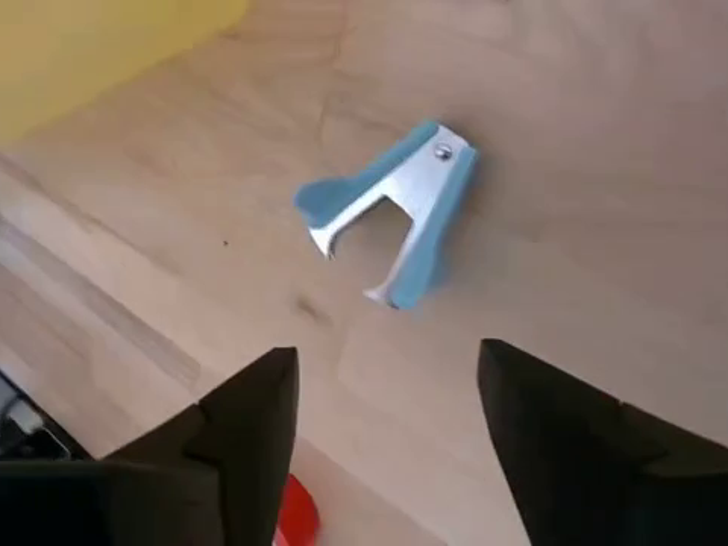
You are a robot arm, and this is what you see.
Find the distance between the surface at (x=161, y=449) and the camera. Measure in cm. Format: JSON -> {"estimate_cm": 5.9}
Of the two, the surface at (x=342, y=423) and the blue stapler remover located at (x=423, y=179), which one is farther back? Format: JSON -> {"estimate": "surface at (x=342, y=423)"}
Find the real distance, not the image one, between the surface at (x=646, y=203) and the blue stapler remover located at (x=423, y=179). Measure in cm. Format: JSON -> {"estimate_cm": 5.8}
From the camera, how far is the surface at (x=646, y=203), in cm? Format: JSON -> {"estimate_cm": 12.7}
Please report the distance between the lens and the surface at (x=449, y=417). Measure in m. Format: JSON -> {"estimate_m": 0.184}
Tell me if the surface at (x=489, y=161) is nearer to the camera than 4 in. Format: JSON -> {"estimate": false}
